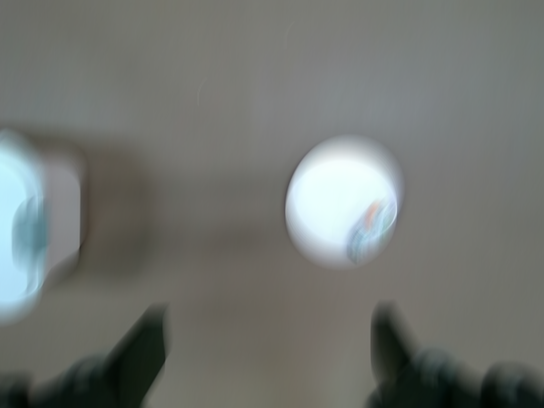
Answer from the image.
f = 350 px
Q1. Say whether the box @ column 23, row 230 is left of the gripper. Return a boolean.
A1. true

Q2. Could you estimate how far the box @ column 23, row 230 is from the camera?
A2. ~45.1 centimetres

